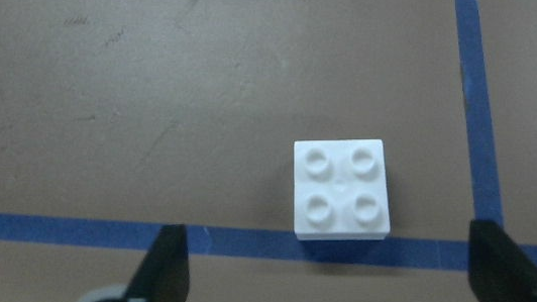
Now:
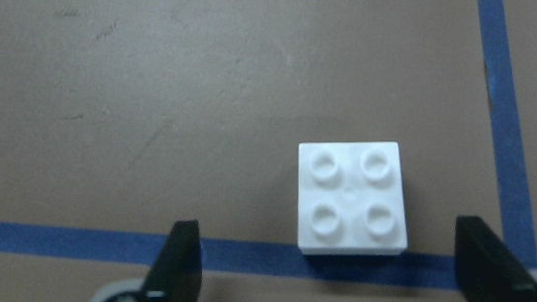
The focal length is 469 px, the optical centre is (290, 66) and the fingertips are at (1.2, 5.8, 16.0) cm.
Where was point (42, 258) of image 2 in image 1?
[63, 246]
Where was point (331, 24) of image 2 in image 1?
[322, 31]
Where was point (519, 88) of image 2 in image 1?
[491, 89]
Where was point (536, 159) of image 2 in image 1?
[506, 153]
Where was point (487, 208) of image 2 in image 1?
[461, 197]
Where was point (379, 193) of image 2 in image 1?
[365, 184]
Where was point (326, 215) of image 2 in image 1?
[319, 204]
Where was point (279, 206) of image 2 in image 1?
[276, 197]
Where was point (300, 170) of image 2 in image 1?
[295, 165]
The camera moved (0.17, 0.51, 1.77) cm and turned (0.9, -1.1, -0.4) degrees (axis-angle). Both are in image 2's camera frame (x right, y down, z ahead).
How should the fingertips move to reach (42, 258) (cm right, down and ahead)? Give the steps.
Match in image 1: (63, 246)
Lens distortion: small
Without the rotation = (63, 246) rotated by (-0.9, 1.1, 0.4) degrees = (71, 251)
Shift in x = 71 − 42 = 29 px
Pixels from centre = 71 − 290 = -219 px
Depth = (focal length × move right − pixels from centre × move ahead) / shift = (469 × 0.17 − (-219) × 1.77) / 29 = (79.73 − (-387.63)) / 29 = 467.36 / 29 = 16.1 cm
Right of the camera = (x − centre x) × depth / focal length = (42 − 290) × 16.1 / 469 = -8.5 cm
Down from the camera = (y − centre y) × depth / focal length = (258 − 66) × 16.1 / 469 = 6.6 cm
From the fingertips = (right, down, depth) − fingertips = (-8.5, 6.6, 16.1) − (1.2, 5.8, 16.0) = (-9.7, 0.8, 0.1) cm
Between the fingers? no
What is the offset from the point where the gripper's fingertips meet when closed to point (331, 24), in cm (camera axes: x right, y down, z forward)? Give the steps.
Match in image 1: (322, 31)
Lens distortion: small
Without the rotation = (322, 31) rotated by (-0.9, 1.1, 0.4) degrees = (331, 39)
Shift in y = 39 − 24 = 15 px
Pixels from centre = 39 − 66 = -27 px
Depth = (focal length × move down − pixels from centre × move ahead) / shift = (469 × 0.51 − (-27) × 1.77) / 15 = (239.19 − (-47.79)) / 15 = 286.98 / 15 = 19.1 cm
Right of the camera = (x − centre x) × depth / focal length = (331 − 290) × 19.1 / 469 = 1.7 cm
Down from the camera = (y − centre y) × depth / focal length = (24 − 66) × 19.1 / 469 = -1.7 cm
From the fingertips = (right, down, depth) − fingertips = (1.7, -1.7, 19.1) − (1.2, 5.8, 16.0) = (0.5, -7.5, 3.1) cm
Between the fingers? no
